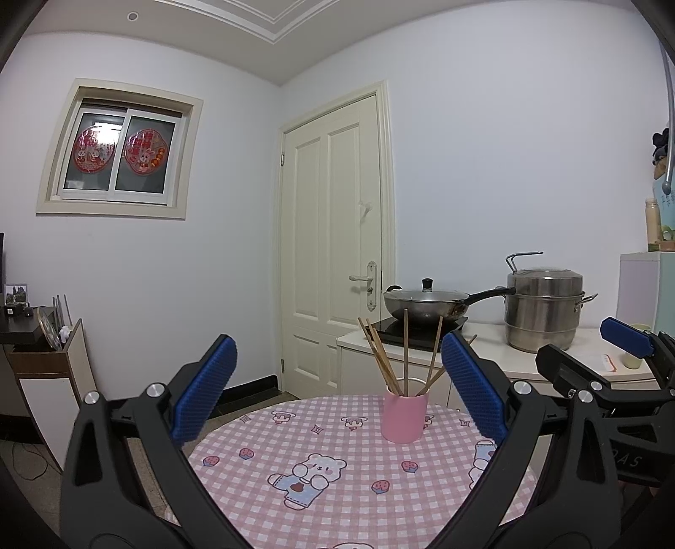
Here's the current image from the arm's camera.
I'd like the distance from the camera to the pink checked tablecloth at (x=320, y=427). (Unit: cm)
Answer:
44.8 centimeters.
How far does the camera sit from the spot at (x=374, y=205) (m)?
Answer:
Its depth is about 1.338 meters.
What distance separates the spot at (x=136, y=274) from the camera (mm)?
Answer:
That's 1163 millimeters.
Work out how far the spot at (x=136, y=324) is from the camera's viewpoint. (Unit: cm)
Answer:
The depth is 113.8 centimeters.
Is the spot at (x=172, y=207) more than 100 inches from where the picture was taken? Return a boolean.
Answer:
false
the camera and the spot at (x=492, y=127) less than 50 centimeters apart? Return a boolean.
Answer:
false
